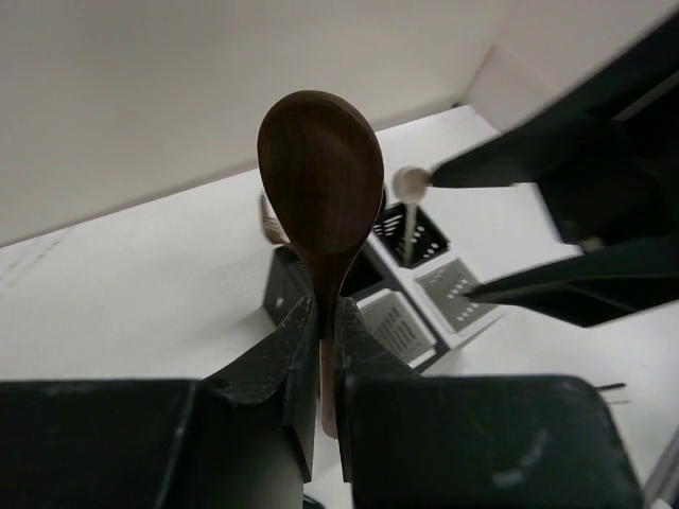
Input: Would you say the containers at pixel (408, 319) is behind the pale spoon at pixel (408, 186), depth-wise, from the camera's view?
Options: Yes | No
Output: No
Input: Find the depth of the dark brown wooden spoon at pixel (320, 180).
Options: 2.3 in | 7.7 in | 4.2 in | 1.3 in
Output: 4.2 in
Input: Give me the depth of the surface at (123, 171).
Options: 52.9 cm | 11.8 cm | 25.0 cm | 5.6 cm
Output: 52.9 cm
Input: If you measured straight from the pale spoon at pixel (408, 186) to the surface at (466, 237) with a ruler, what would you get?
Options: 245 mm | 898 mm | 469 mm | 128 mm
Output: 245 mm
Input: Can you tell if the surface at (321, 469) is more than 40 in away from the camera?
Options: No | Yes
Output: No
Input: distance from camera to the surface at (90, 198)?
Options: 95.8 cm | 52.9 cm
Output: 52.9 cm
